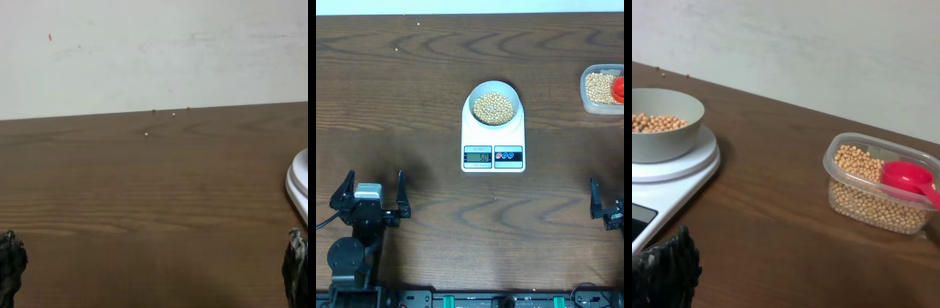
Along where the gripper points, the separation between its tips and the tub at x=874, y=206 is 19.9 cm.
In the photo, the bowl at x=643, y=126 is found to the left of the gripper.
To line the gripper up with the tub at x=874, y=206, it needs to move 5.4 cm to the right.
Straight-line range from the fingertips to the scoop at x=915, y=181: 26.7 cm.
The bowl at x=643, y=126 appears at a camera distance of 33.4 cm.
